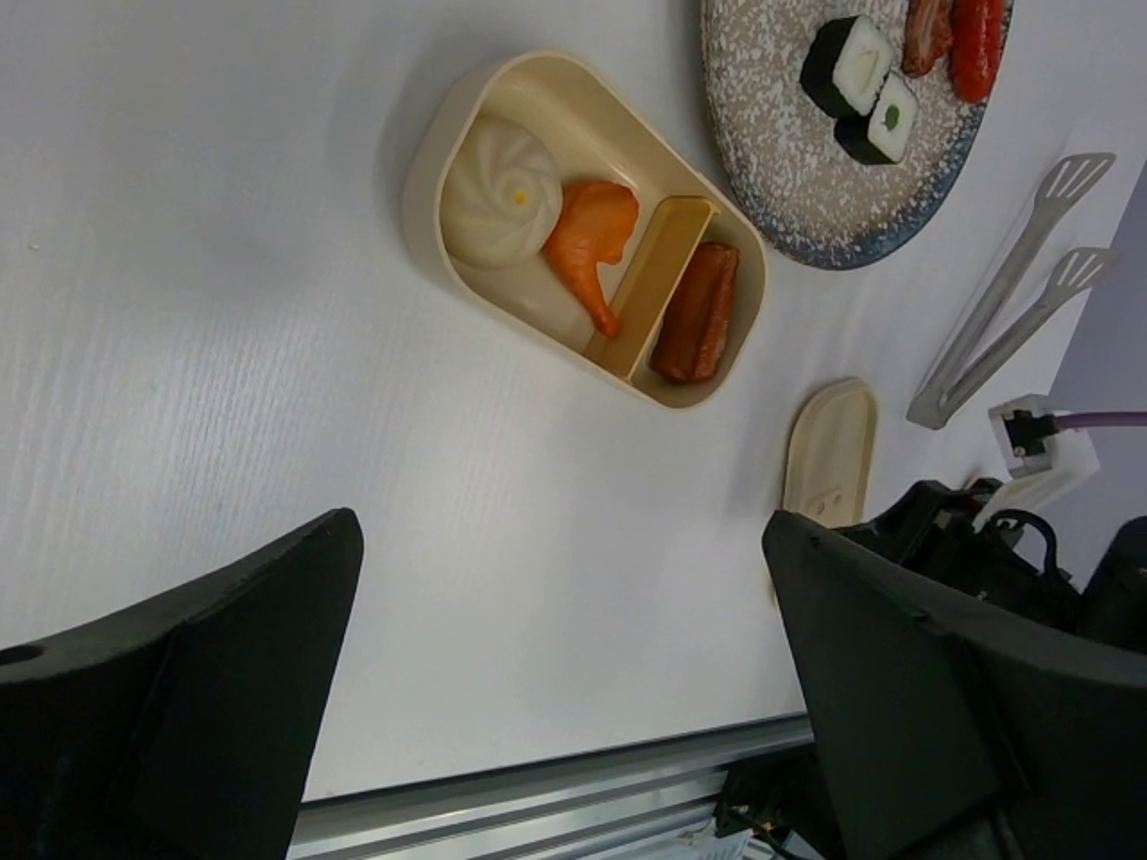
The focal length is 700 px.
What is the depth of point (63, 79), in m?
0.213
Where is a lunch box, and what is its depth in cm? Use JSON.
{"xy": [436, 149], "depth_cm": 26.4}
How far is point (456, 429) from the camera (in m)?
0.331
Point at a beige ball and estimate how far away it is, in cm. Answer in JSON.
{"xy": [504, 189], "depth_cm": 26.8}
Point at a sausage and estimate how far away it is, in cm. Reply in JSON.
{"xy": [975, 49], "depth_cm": 42.8}
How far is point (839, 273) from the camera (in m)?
0.462
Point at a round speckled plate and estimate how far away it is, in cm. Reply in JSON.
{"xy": [771, 108], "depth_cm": 37.4}
